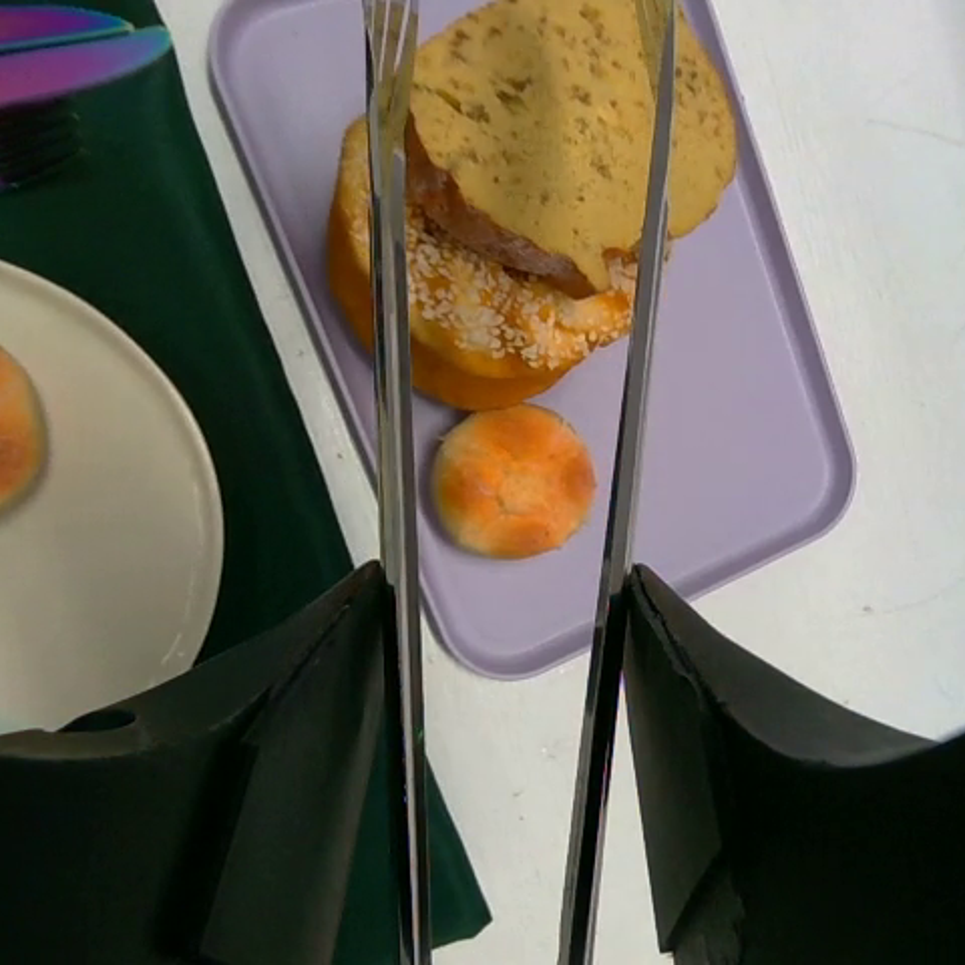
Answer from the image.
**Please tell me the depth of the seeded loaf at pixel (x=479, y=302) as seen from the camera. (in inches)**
The camera is 9.7 in from the seeded loaf at pixel (x=479, y=302).

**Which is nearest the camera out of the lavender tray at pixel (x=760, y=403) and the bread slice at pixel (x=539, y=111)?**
Pretty sure it's the bread slice.

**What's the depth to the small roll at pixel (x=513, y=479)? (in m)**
Its depth is about 0.316 m.

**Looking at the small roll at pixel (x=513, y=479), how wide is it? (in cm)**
Close to 6.8 cm.

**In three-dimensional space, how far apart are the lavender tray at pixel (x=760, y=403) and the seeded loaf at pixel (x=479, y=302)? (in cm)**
~19.1 cm

